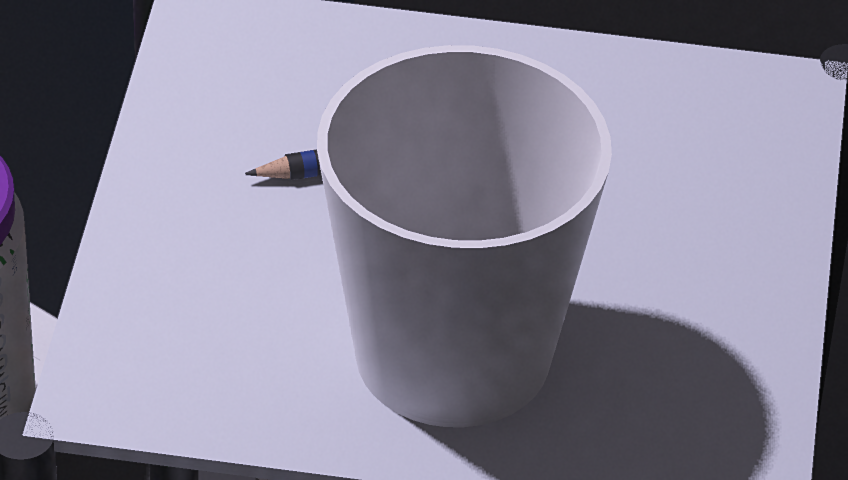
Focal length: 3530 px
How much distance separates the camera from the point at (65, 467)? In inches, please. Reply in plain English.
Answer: Maybe 57.6 inches.
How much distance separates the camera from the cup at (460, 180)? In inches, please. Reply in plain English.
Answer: Maybe 42.6 inches.
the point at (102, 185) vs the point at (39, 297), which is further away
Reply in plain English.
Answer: The point at (39, 297) is deeper.
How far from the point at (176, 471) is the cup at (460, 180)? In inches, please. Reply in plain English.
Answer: Straight line: 13.0 inches.
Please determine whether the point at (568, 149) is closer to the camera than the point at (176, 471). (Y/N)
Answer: Y
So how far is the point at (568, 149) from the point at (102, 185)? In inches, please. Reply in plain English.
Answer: Estimated: 6.7 inches.
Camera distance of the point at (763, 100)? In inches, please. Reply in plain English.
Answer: Maybe 46.4 inches.
